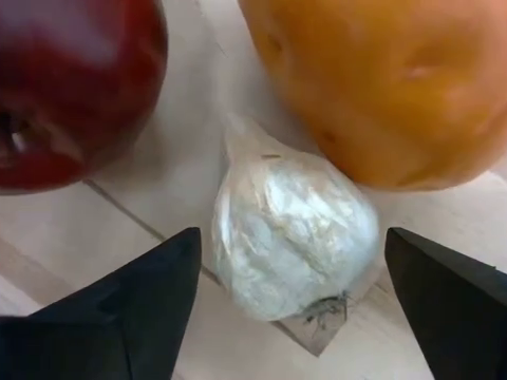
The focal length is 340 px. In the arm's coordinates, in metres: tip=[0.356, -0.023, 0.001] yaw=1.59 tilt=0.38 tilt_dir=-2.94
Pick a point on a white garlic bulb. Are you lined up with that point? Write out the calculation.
White garlic bulb: at (296, 228)
Where the gripper would land: (303, 245)
Gap right in the picture ≈ -0.002 m
Gap up in the picture ≈ 0.009 m
Picture right, in the arm's axes = (cos(yaw), sin(yaw)) = (cos(1.59), sin(1.59)) = (-0.019, 1.000)
Picture up, in the arm's axes = (-sin(yaw), cos(yaw)) = (-1.000, -0.019)
Move = gap right × picture right + gap up × picture up = -0.002 × (-0.019, 1.000) + 0.009 × (-1.000, -0.019) = (-0.009, -0.002) m
Target = tip + move = (0.356, -0.023) + (-0.009, -0.002) = (0.347, -0.025) m
Length of the move = √((-0.009)² + (-0.002)²) = 0.009 m
Lined up (within 0.02 m)? 0.009 < 0.02, so yes
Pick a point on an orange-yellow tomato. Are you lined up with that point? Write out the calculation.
Orange-yellow tomato: at (406, 75)
Where the gripper would land: (303, 245)
Gap right in the picture ≈ 0.018 m
Gap up in the picture ≈ 0.038 m
Picture right, in the arm's axes = (cos(yaw), sin(yaw)) = (cos(1.59), sin(1.59)) = (-0.019, 1.000)
Picture up, in the arm's axes = (-sin(yaw), cos(yaw)) = (-1.000, -0.019)
Move = gap right × picture right + gap up × picture up = 0.018 × (-0.019, 1.000) + 0.038 × (-1.000, -0.019) = (-0.038, 0.017) m
Target = tip + move = (0.356, -0.023) + (-0.038, 0.017) = (0.318, -0.006) m
Length of the move = √((-0.038)² + 0.017²) = 0.042 m
Lined up (within 0.02 m)? 0.042 ≥ 0.02, so no
